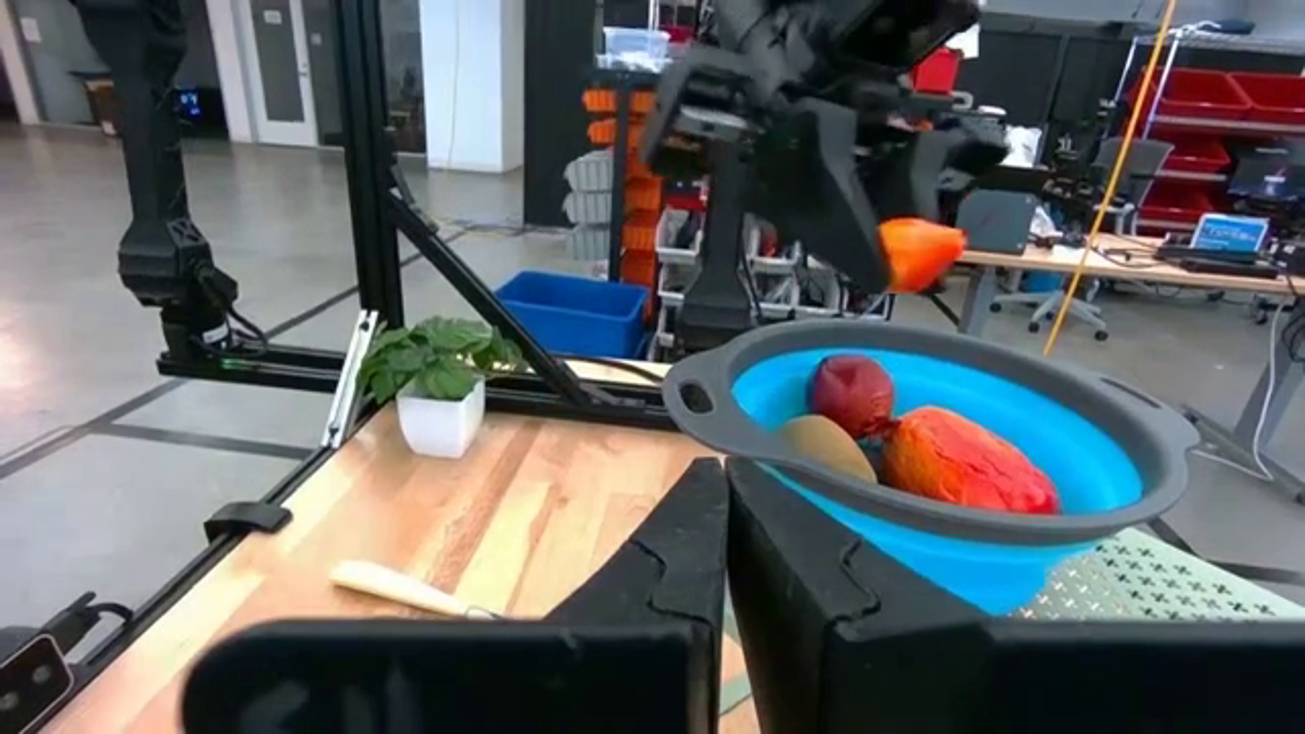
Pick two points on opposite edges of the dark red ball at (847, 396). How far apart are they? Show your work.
Actual span: about 4.4 cm
Edges: (810, 396), (892, 396)
Apparent span = 892 - 810 = 82 px
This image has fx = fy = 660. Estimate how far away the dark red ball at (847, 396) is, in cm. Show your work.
Distance = focal length * actual span / apparent span = 660 * 4.4 / 82 = 35.4 cm
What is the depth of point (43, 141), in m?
5.312
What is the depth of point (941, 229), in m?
0.262
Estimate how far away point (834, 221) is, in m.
0.273
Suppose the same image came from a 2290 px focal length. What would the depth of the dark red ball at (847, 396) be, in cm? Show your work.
Distance = focal length * actual span / apparent span = 2290 * 4.4 / 82 = 122.9 cm
